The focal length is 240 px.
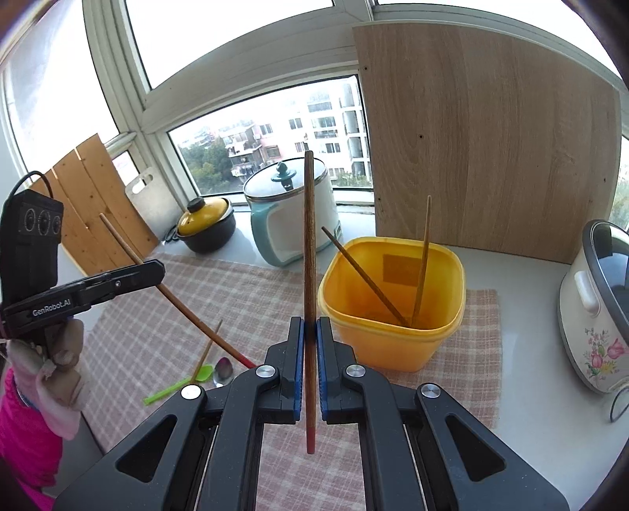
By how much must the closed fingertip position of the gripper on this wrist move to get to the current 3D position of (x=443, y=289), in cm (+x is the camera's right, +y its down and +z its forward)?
(15.7, -0.4, 12.7)

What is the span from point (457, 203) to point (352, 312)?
10.68 inches

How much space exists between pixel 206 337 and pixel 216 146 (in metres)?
0.548

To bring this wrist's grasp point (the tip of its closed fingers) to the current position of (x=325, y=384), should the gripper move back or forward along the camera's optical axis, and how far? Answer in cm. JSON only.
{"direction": "back", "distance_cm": 5.5}

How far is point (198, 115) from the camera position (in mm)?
537

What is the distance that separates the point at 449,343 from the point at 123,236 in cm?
85.8

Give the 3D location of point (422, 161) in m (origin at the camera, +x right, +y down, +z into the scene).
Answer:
(0.190, -0.170, 0.353)

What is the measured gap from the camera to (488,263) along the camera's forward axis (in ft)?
1.202

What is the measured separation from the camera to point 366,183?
0.569 metres

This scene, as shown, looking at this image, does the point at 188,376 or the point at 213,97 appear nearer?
the point at 188,376

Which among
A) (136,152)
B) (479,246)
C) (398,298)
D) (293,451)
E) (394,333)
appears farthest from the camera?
(136,152)

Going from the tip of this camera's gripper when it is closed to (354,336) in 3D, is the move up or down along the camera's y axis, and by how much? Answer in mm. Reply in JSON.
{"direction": "down", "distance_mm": 38}

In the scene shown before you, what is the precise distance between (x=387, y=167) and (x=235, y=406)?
42.0 cm

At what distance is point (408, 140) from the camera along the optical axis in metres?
0.342

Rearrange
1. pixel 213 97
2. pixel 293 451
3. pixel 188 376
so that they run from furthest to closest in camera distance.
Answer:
pixel 213 97 → pixel 188 376 → pixel 293 451

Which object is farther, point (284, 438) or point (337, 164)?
point (337, 164)

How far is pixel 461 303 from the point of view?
18.5 centimetres

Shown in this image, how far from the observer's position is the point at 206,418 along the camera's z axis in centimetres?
6.1

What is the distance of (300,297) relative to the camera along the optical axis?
418 mm

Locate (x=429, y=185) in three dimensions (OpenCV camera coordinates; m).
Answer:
(0.209, -0.134, 0.373)

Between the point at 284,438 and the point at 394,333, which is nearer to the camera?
the point at 394,333

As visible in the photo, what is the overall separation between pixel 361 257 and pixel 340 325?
10.4cm

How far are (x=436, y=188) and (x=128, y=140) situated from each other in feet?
2.866

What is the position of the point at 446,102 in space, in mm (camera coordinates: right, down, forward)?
(212, -248, 272)

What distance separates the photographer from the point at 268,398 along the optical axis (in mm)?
70

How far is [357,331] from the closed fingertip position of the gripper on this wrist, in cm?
10.4

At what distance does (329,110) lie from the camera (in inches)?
18.20
